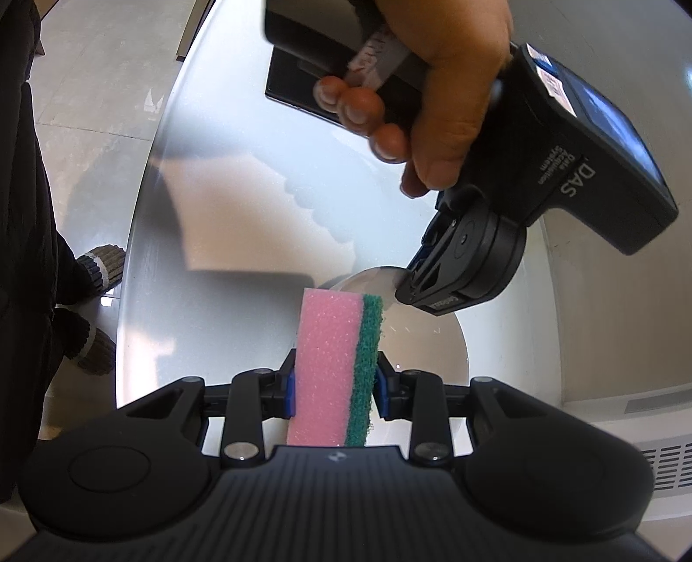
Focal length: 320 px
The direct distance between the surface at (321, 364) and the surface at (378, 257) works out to 20.2 cm.
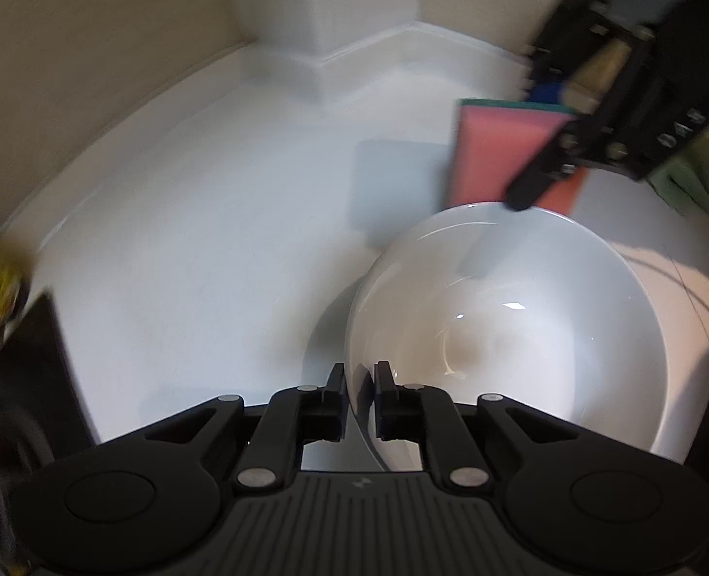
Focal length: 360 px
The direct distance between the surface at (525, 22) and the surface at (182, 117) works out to 38.5 cm.
